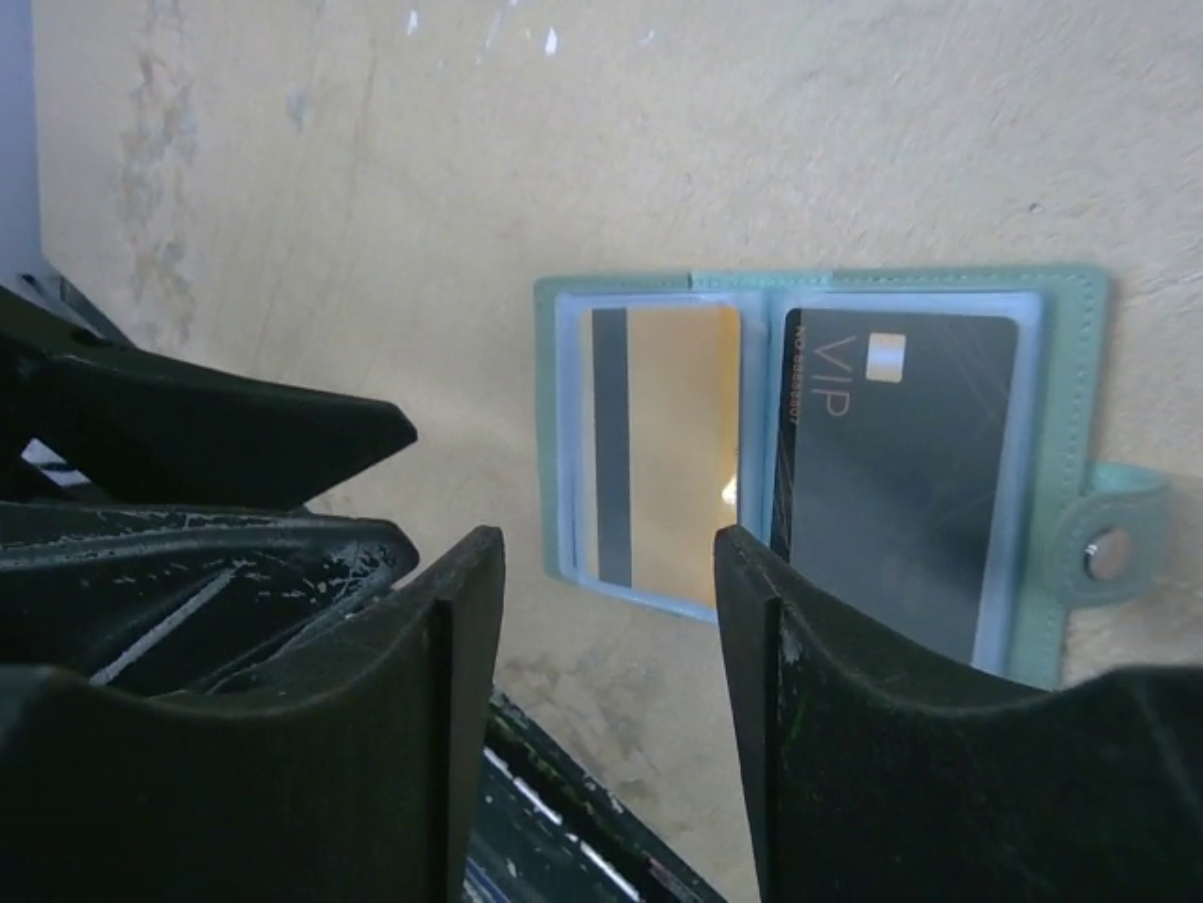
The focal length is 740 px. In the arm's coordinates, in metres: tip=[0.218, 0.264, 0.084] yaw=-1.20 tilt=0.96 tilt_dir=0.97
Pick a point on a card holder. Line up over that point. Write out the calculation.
Card holder: at (1093, 525)
Where the gripper would land: (762, 491)
Gap right in the image ≈ 0.076 m
Gap up in the image ≈ -0.001 m
Image right, in the arm's axes = (cos(yaw), sin(yaw)) = (cos(-1.20), sin(-1.20)) = (0.362, -0.932)
Image up, in the arm's axes = (-sin(yaw), cos(yaw)) = (0.932, 0.362)
Move = gap right × image right + gap up × image up = 0.076 × (0.362, -0.932) + (-0.001) × (0.932, 0.362) = (0.027, -0.071) m
Target = tip + move = (0.218, 0.264) + (0.027, -0.071) = (0.245, 0.193) m
Length of the move = √(0.027² + (-0.071)²) = 0.076 m
Lined up to begin with (within 0.02 m)? 0.076 ≥ 0.02, so no
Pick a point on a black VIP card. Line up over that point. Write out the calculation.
Black VIP card: at (891, 427)
Where the gripper would land: (762, 491)
Gap right in the image ≈ 0.035 m
Gap up in the image ≈ 0.020 m
Image right, in the arm's axes = (cos(yaw), sin(yaw)) = (cos(-1.20), sin(-1.20)) = (0.362, -0.932)
Image up, in the arm's axes = (-sin(yaw), cos(yaw)) = (0.932, 0.362)
Move = gap right × image right + gap up × image up = 0.035 × (0.362, -0.932) + 0.020 × (0.932, 0.362) = (0.031, -0.025) m
Target = tip + move = (0.218, 0.264) + (0.031, -0.025) = (0.249, 0.239) m
Length of the move = √(0.031² + (-0.025)²) = 0.040 m
Lined up to begin with (within 0.02 m)? 0.040 ≥ 0.02, so no
